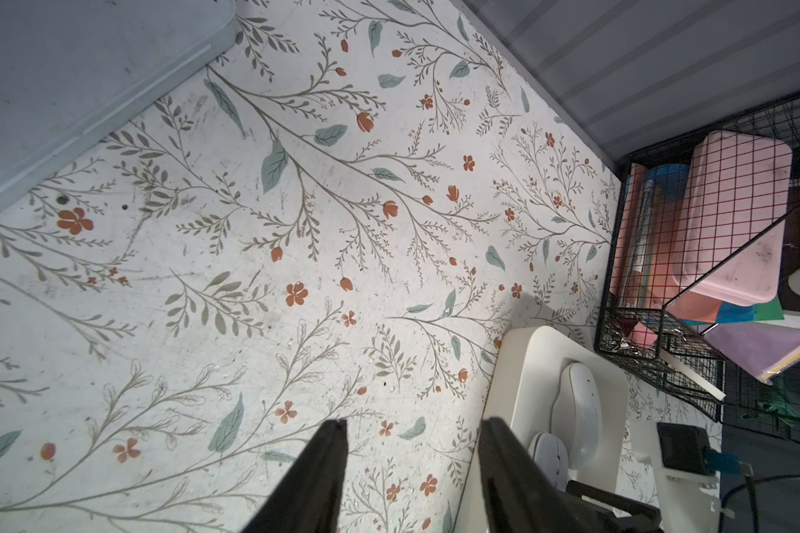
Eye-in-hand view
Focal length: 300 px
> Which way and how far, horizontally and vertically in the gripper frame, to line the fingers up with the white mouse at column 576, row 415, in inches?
It's 7.2 in right and 8.0 in down in the gripper's frame.
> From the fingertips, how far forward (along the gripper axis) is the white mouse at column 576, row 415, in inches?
Close to 6.4 in.
